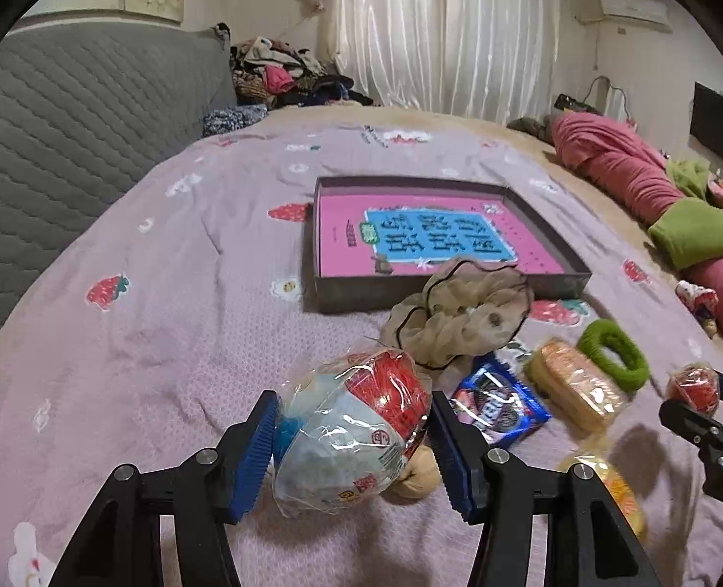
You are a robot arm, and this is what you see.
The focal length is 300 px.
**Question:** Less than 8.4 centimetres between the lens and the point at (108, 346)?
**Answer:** No

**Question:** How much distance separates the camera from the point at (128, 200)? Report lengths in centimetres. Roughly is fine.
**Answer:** Roughly 42 centimetres

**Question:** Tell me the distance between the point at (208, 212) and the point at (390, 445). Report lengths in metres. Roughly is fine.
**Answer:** Roughly 0.40 metres

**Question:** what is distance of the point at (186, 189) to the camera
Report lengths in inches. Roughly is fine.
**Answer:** Roughly 17 inches

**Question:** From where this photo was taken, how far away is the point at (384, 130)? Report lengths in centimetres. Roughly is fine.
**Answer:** Roughly 77 centimetres

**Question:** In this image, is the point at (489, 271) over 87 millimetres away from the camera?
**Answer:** Yes

